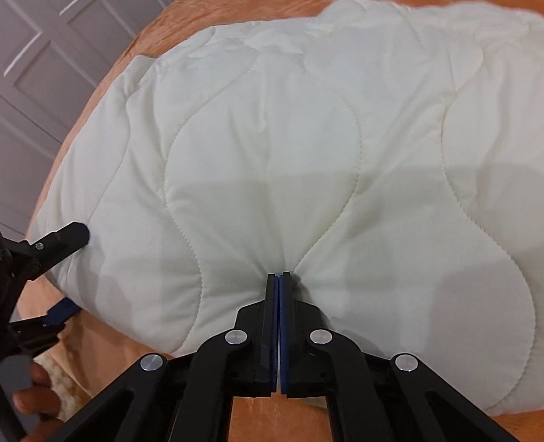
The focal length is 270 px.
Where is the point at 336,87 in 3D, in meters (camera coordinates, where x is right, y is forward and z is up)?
(0.036, 0.139, 0.076)

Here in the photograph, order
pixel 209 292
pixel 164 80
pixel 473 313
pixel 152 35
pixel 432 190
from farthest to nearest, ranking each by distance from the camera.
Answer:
pixel 152 35, pixel 164 80, pixel 209 292, pixel 432 190, pixel 473 313

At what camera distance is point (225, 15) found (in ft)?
1.163

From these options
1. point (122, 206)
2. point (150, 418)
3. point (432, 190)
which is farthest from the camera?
point (122, 206)

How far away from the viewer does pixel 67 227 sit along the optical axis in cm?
14.5

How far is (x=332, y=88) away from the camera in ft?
0.457

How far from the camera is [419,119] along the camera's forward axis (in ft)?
0.382

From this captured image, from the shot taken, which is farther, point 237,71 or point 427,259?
point 237,71

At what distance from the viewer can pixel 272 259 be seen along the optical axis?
0.406ft

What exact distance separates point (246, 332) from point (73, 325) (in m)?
0.231

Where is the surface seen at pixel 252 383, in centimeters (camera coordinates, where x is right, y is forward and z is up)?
(-0.6, 6.5, -4.5)

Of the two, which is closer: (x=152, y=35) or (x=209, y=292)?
(x=209, y=292)

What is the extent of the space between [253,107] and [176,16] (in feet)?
1.876

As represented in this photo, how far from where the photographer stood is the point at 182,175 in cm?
14.0

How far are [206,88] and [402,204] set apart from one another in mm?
140

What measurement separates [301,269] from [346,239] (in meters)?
0.024

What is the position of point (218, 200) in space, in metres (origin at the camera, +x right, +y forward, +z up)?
(-0.026, 0.131, 0.010)

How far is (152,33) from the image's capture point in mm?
477

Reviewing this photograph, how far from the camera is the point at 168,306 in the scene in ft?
0.419

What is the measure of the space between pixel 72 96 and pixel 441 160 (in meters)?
1.287

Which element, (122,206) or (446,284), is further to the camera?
(122,206)

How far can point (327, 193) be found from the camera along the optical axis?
4.70 inches

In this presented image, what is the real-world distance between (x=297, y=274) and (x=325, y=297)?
0.016 m
